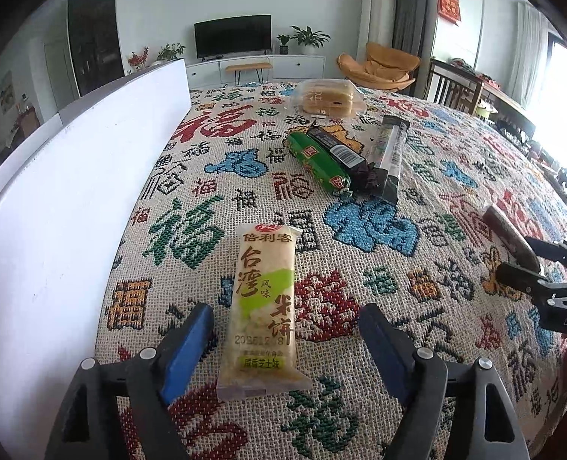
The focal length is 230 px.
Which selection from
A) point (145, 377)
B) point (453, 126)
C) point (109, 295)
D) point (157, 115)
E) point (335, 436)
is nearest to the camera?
point (145, 377)

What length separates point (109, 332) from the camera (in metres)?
0.10

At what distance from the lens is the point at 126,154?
157 mm

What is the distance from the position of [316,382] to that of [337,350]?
20mm

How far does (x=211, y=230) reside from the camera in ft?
0.51

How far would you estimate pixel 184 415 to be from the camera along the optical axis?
3.06 inches

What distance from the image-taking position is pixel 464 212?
177mm

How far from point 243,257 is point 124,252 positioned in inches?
3.98

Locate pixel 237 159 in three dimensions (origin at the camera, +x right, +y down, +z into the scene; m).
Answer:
(-0.046, -0.071, 0.219)

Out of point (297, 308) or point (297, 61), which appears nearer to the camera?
point (297, 308)

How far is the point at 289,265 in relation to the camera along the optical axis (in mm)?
119

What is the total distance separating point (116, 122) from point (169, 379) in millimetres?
184

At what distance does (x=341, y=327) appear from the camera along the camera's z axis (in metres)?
0.11

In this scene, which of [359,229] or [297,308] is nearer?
[297,308]

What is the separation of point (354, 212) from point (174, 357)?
5.96 inches

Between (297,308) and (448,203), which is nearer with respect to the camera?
(297,308)

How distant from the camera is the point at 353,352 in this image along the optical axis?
10.3 cm

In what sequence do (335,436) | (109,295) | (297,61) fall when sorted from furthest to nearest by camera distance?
(297,61), (109,295), (335,436)

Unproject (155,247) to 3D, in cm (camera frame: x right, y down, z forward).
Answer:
(-9.2, 1.1, 14.8)

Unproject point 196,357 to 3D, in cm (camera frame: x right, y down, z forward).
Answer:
(-3.7, 5.4, 8.3)

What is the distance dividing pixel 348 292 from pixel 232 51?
294.1 cm

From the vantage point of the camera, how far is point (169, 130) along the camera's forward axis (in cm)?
26.0

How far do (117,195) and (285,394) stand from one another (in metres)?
0.18
